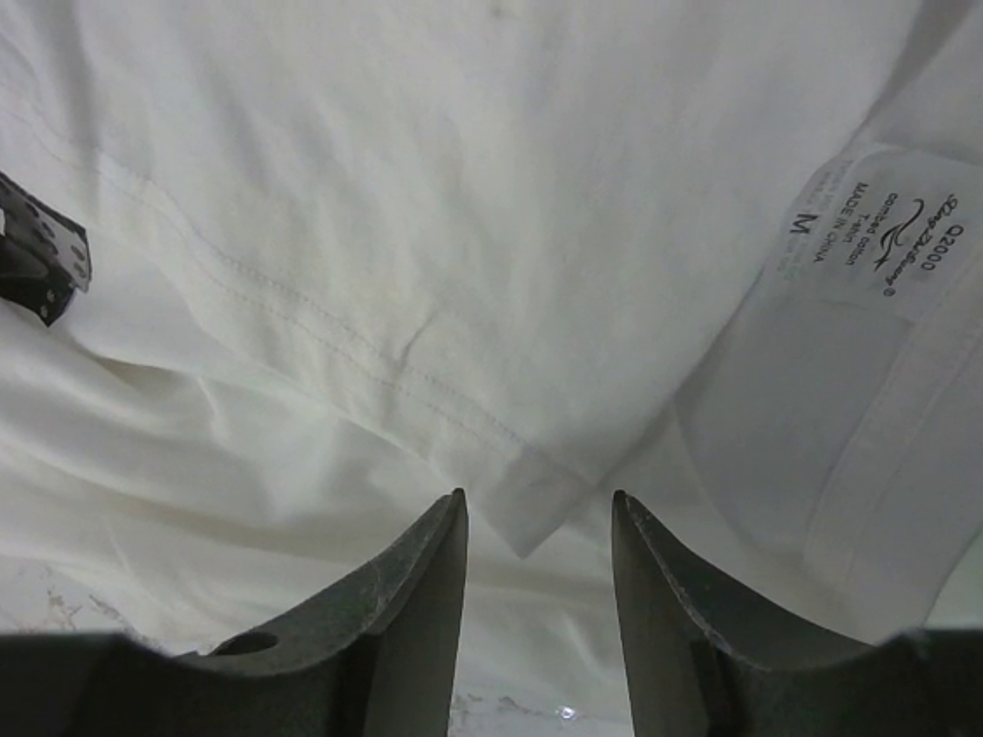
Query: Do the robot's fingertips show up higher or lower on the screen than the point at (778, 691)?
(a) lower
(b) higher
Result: b
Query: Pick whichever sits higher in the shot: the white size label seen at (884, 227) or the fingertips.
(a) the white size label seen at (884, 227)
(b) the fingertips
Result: a
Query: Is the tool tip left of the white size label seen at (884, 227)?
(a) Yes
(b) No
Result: a
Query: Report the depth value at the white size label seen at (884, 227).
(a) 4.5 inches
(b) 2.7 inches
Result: a
